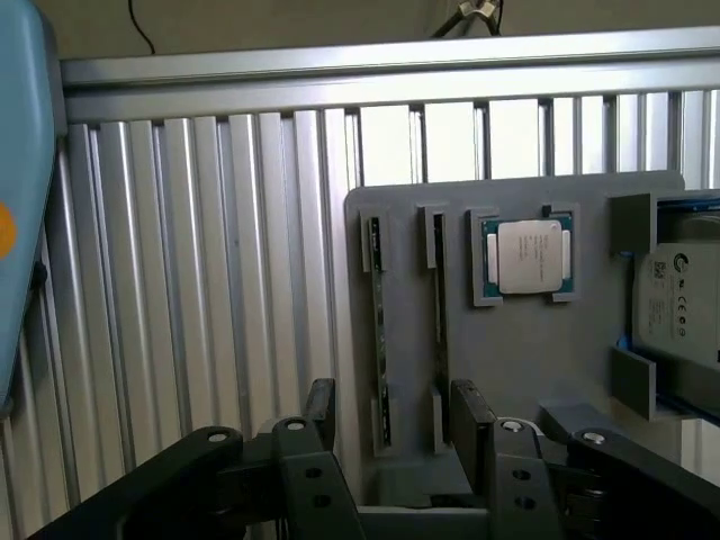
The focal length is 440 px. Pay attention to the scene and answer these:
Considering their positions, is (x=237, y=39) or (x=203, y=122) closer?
(x=203, y=122)

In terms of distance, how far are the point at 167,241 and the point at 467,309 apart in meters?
0.20

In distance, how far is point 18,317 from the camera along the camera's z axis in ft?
0.82

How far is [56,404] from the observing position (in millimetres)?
293

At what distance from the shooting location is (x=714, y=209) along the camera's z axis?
0.683 feet

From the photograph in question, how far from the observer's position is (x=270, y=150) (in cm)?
27.7

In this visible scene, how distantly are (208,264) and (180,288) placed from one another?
2.4 cm

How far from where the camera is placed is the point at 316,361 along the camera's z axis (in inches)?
11.31

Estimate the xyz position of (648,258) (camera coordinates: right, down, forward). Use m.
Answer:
(0.166, -0.010, 0.251)

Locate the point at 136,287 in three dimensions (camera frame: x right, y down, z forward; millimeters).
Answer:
(-144, 8, 285)

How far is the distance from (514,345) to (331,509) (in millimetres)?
230

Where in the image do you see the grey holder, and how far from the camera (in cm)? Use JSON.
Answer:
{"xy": [530, 371], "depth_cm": 27.9}

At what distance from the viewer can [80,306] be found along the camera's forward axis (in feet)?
0.94

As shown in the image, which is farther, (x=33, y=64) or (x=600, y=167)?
(x=600, y=167)

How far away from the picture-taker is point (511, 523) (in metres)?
0.07

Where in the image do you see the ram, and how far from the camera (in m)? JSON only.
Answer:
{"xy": [378, 326], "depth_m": 0.255}

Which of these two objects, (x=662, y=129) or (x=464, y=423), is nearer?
(x=464, y=423)

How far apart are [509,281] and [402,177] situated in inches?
3.58

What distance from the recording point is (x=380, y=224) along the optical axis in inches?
9.80
